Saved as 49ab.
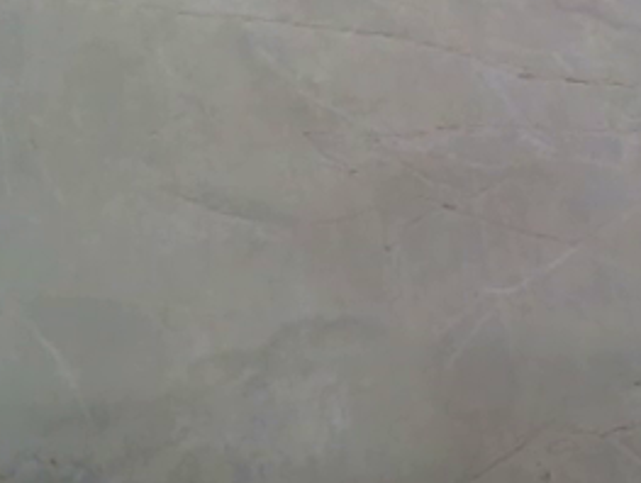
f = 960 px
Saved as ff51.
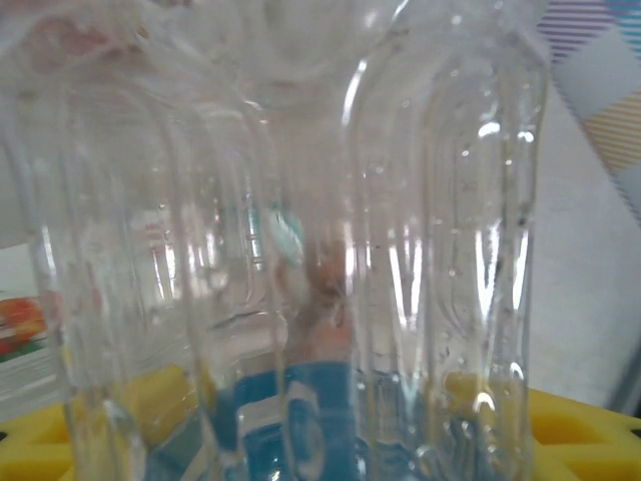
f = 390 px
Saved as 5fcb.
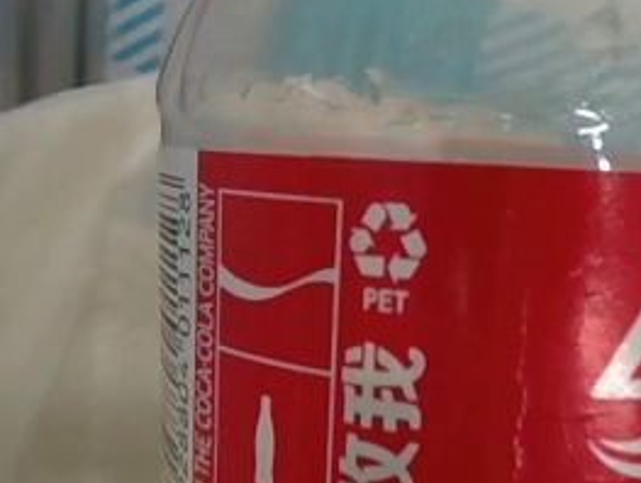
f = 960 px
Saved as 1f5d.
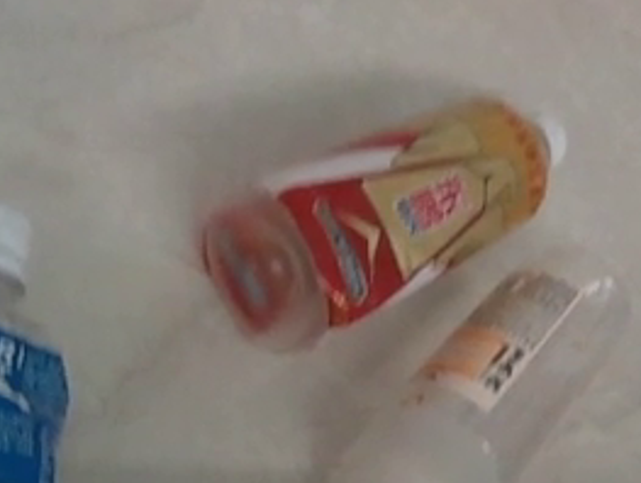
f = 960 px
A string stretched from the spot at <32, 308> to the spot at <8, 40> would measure 4 in.
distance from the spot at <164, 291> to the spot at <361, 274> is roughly 3 in
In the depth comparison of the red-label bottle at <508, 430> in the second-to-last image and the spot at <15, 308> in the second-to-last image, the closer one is the red-label bottle at <508, 430> in the second-to-last image.
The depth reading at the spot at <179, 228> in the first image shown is 7 in.
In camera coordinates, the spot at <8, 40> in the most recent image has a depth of 15 in.
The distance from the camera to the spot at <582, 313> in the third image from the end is 16 in.
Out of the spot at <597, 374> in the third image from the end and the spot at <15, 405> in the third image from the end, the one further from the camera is the spot at <597, 374> in the third image from the end.
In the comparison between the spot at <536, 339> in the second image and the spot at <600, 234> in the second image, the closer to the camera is the spot at <536, 339> in the second image.
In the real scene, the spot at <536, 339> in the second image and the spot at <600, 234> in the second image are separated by 8 in, point to point.
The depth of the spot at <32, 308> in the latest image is 14 in.
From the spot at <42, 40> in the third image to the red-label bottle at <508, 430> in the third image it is 14 in.
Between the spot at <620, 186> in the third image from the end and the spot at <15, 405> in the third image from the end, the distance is 28 in.
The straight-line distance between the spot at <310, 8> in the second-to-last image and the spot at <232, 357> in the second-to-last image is 1 in.
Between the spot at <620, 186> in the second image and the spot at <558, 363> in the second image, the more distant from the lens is the spot at <620, 186> in the second image.
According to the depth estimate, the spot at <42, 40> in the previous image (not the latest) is 15 in from the camera.
